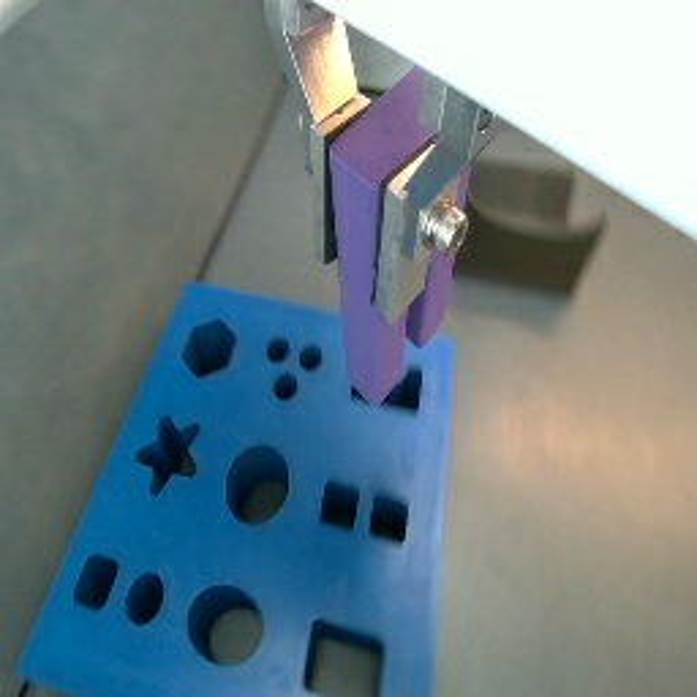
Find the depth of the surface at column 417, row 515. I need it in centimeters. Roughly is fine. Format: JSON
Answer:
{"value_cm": 27}
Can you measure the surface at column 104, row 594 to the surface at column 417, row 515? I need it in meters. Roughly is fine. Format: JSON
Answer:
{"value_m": 0.21}
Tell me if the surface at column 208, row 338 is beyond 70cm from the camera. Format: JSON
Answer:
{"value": false}
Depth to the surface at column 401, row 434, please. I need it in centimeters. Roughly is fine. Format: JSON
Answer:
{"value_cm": 30}
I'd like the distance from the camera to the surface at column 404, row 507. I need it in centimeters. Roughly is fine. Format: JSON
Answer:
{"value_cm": 28}
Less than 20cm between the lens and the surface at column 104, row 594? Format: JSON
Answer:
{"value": false}
